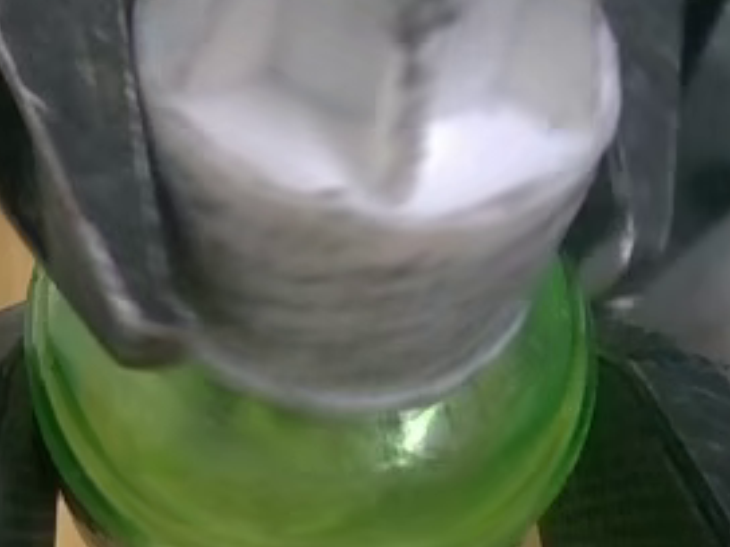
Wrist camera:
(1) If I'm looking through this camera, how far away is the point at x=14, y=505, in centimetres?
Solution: 7 centimetres
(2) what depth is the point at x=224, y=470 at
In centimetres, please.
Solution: 6 centimetres
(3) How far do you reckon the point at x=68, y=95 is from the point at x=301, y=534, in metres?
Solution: 0.03 metres
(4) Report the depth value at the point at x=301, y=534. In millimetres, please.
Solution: 64 millimetres
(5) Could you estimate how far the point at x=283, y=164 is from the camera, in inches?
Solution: 2 inches
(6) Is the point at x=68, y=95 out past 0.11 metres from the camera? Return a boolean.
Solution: false
